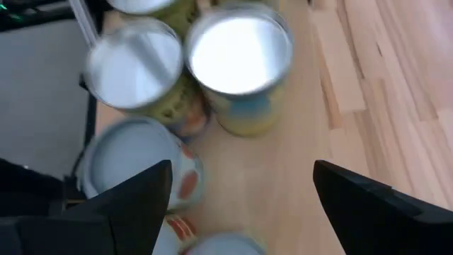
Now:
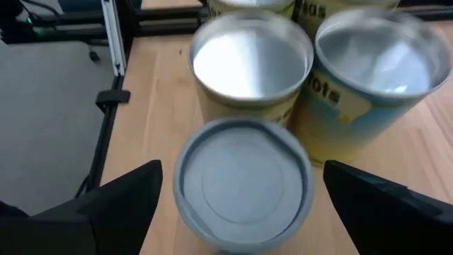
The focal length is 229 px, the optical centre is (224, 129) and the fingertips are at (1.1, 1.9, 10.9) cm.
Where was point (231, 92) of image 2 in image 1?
[121, 102]
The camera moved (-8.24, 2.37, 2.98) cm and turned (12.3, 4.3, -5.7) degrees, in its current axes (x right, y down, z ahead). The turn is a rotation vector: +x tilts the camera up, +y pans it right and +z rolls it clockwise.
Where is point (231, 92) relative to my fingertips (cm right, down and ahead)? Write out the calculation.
In image 1: (121, 102)
Lens distortion: small
Corrected for the turn = (121, 102) rotated by (-12.3, -4.3, 5.7) degrees = (101, 140)
Disparity in x = 101 - 231 = -130 px
Pixels from centre = 101 - 224 = -123 px
Depth = (focal length * move right - pixels from centre * move ahead) / disparity = (229 * (-8.24) - (-123) * 2.98) / (-130) = (-1886.96 - (-366.54)) / (-130) = -1520.42 / (-130) = 11.7 cm
Right of the camera = (x - centre x) * depth / focal length = (231 - 224) * 11.7 / 229 = 0.4 cm
Down from the camera = (y - centre y) * depth / focal length = (92 - 129) * 11.7 / 229 = -1.9 cm
Offset = (right, down, depth) - fingertips = (0.4, -1.9, 11.7) - (1.1, 1.9, 10.9) = (-0.7, -3.8, 0.8) cm
Would the fingertips close on that exact spot? no
